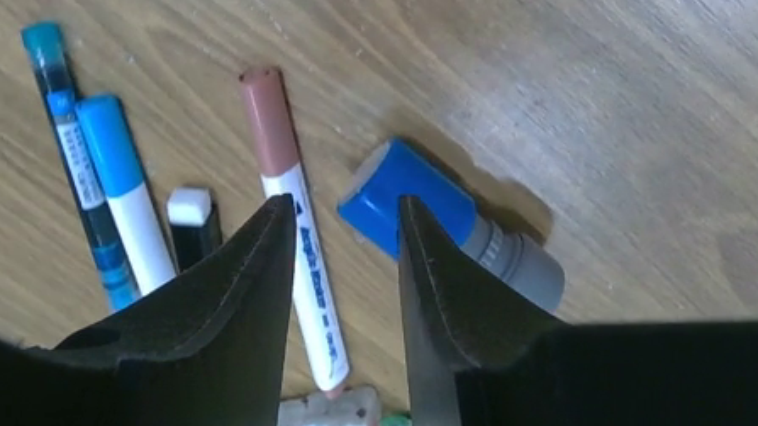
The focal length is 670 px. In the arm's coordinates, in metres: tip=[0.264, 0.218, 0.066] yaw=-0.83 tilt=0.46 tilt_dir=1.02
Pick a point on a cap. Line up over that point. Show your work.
Cap: at (100, 114)
Going straight down, the gripper lands at: (374, 116)
Gap right in the image: about -0.083 m
Gap up in the image: about 0.000 m
Image right, in the arm's axes = (cos(yaw), sin(yaw)) = (cos(-0.83), sin(-0.83)) = (0.675, -0.738)
Image up, in the arm's axes = (-sin(yaw), cos(yaw)) = (0.738, 0.675)
Move = gap right * image right + gap up * image up = -0.083 * (0.675, -0.738) + 0.000 * (0.738, 0.675) = (-0.056, 0.061) m
Goal = tip + move = (0.264, 0.218) + (-0.056, 0.061) = (0.208, 0.279) m
Distance to move = sqrt((-0.056)^2 + 0.061^2) = 0.083 m
Already lined up (within 0.02 m)? 0.083 >= 0.02, so no
